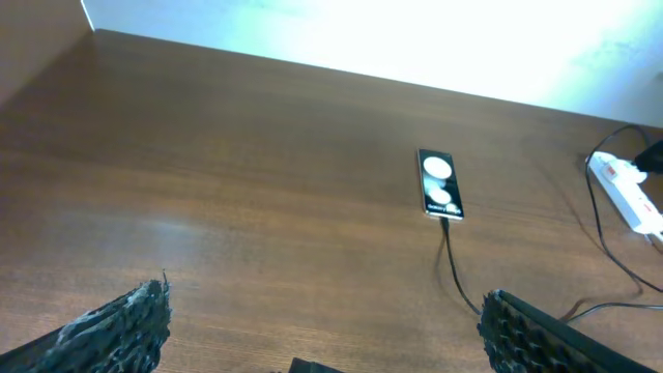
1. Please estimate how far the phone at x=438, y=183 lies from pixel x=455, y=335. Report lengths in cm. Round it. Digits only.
27
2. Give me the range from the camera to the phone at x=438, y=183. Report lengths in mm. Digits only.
628
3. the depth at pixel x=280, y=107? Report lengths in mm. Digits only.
707
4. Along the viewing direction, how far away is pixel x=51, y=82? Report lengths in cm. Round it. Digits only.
64
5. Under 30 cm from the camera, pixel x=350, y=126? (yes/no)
No.
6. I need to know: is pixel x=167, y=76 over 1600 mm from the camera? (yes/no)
No.
